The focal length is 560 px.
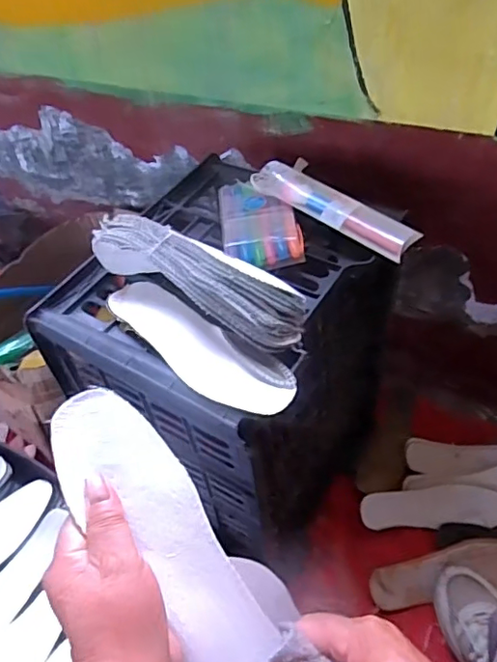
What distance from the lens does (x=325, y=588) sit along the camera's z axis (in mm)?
800

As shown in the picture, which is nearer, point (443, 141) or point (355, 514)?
point (443, 141)

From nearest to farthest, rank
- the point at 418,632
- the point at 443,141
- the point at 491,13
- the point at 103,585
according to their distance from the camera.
the point at 103,585 → the point at 491,13 → the point at 443,141 → the point at 418,632

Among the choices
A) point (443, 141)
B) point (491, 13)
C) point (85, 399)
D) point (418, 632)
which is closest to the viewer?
point (85, 399)

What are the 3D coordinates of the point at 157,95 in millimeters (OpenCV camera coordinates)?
(-135, -351, 836)

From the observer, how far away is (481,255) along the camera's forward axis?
778 mm

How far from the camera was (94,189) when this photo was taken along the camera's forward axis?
1042mm

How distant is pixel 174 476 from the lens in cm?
35.3

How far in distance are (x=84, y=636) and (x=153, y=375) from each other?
243 mm

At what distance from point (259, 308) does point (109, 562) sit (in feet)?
0.807

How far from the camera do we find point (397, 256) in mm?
574

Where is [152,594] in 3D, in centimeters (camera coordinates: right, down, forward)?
(-5.2, 14.3, 30.8)

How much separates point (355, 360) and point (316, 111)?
334 millimetres

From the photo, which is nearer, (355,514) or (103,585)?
(103,585)

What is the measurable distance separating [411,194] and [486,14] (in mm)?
232

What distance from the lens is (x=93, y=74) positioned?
0.857 meters

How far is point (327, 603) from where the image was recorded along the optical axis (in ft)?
2.564

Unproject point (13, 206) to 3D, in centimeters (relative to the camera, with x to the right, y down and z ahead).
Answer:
(-50.1, -26.6, 119.8)

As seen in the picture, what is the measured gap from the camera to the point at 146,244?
21.71 inches

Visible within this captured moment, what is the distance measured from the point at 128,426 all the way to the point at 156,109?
2.089 ft

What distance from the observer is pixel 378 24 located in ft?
2.069

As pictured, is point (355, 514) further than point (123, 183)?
No
